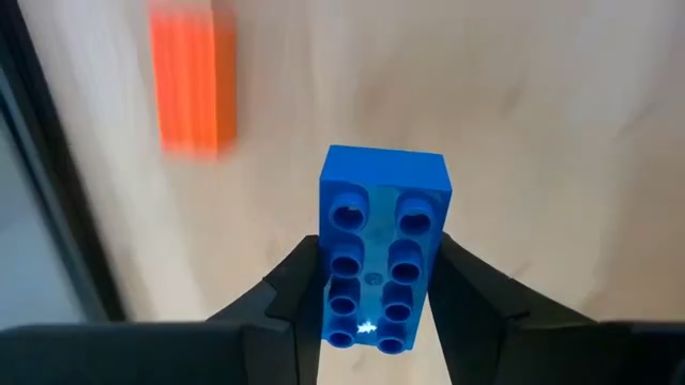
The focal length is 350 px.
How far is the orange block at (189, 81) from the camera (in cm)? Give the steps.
True size ≈ 3.3 cm
Opposite edges: (155, 82), (234, 81)
Apparent size = √((234 − 155)² + (82 − 81)²) = 79 px
Depth = focal length × true size / apparent size = 350 × 3.3 / 79 = 14.6 cm
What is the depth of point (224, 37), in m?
0.150
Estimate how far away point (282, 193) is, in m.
0.180
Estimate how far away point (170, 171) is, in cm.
18.9
